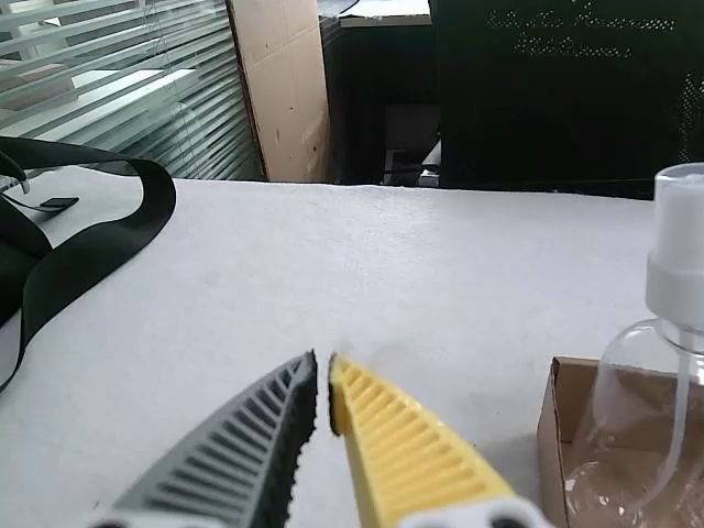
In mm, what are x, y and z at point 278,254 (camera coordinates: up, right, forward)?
(3, -42, 318)

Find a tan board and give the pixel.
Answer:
[281, 89]

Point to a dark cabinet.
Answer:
(561,99)

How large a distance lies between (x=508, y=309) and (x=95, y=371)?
8.76 inches

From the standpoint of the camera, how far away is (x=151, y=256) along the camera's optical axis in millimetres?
319

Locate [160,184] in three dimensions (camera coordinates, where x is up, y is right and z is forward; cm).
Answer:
(5.4, -13.4, 36.3)

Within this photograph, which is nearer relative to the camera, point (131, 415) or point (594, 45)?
point (131, 415)

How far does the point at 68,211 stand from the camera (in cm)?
38.2

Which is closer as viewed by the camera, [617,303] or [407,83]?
[617,303]

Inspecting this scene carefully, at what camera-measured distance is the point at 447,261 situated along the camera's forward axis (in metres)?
0.313

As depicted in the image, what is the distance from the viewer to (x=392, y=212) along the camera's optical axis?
350 millimetres

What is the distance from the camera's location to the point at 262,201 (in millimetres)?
361

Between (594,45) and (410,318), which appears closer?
(410,318)

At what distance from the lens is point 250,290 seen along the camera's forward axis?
0.968 feet

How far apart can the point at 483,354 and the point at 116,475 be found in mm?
181

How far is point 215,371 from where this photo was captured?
254 millimetres

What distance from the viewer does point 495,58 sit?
449 millimetres

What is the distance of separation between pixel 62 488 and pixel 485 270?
24.4cm

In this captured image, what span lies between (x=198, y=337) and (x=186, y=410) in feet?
0.144

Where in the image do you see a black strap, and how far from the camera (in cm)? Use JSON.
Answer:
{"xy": [105, 235], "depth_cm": 31.8}
